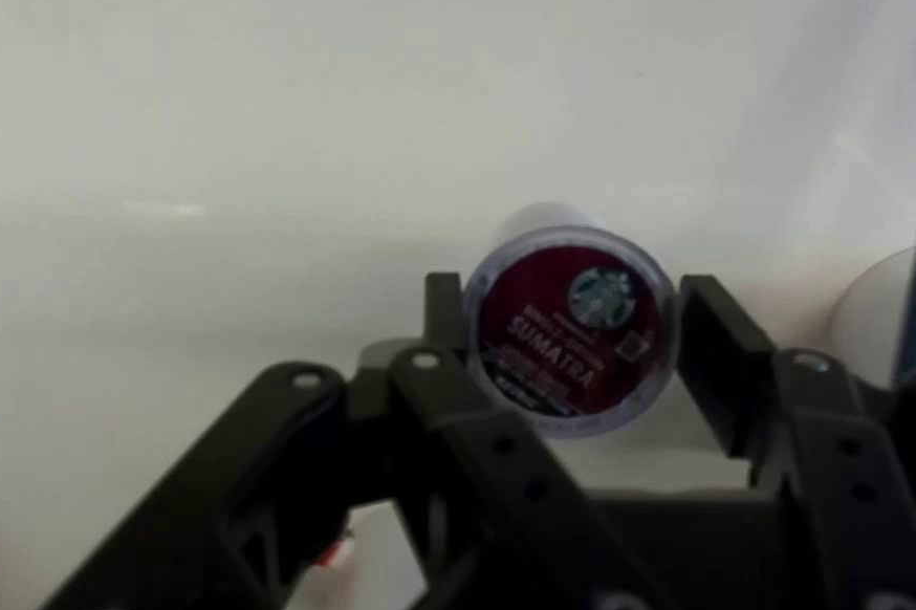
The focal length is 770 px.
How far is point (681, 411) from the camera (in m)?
0.34
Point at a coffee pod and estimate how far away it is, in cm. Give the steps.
Pixel: (573, 332)
Endpoints: (483, 261), (659, 392)
Span in the image = sqrt((659 - 483)^2 + (392 - 261)^2) = 219 px
Actual span ≈ 4.8 cm
Depth = focal length * actual span / span in the image = 770 * 4.8 / 219 = 16.9 cm
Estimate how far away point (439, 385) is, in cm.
11.8
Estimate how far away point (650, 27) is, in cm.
26.4
